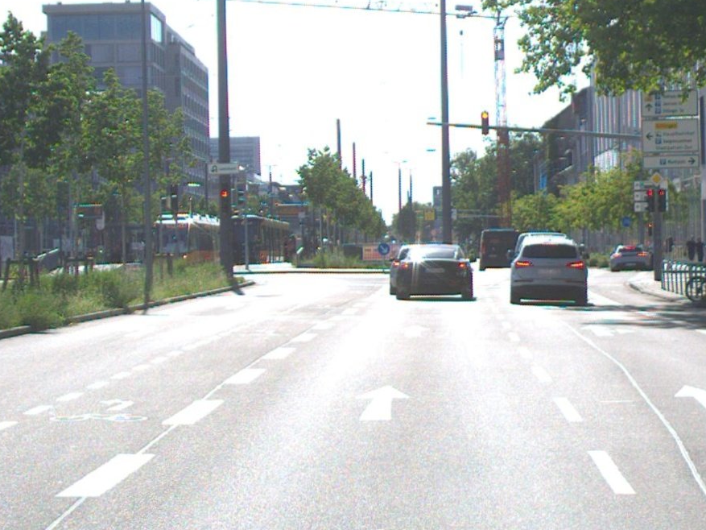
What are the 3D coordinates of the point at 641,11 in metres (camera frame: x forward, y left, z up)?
(60.26, -6.31, 5.50)

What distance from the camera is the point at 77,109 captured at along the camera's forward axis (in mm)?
53267

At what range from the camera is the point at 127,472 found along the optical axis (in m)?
17.4

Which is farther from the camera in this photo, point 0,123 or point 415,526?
point 0,123

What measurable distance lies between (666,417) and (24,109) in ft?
107

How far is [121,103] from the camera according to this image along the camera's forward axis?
63.0m

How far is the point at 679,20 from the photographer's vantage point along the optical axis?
212ft

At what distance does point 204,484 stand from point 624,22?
4857 cm

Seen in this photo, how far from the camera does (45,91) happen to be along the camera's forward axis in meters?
53.1

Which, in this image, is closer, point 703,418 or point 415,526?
point 415,526

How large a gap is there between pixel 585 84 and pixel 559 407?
52.5m

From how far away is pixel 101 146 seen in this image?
63304 mm

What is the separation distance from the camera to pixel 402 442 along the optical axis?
63.9ft

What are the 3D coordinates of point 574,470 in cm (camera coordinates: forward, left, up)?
(1742, -140, -129)

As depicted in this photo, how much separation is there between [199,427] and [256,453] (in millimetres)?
2507

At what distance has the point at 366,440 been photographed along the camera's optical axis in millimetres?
19980

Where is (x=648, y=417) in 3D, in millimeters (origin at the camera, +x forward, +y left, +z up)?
(22185, -2378, -1219)

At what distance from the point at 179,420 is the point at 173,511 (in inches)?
280

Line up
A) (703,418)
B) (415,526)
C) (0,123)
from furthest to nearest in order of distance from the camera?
1. (0,123)
2. (703,418)
3. (415,526)

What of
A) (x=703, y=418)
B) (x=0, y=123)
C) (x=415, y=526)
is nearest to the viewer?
(x=415, y=526)

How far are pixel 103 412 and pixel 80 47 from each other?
31.0 m

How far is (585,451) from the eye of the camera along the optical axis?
19.0m
